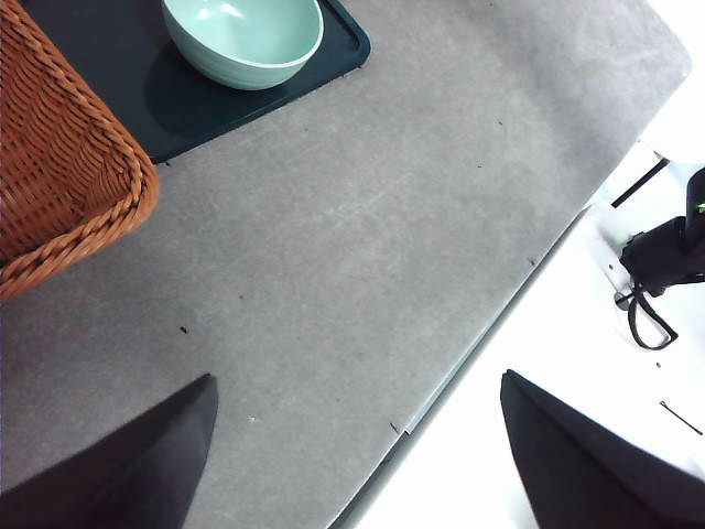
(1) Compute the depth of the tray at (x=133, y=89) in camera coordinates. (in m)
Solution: 0.365 m.
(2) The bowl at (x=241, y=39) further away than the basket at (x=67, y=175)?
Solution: Yes.
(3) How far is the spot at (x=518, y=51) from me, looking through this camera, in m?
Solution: 0.603 m.
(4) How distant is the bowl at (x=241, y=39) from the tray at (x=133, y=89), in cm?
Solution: 10.9 cm.
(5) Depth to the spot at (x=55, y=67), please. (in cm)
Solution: 28.2 cm.
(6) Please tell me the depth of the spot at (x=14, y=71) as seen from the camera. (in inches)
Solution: 11.6 in.
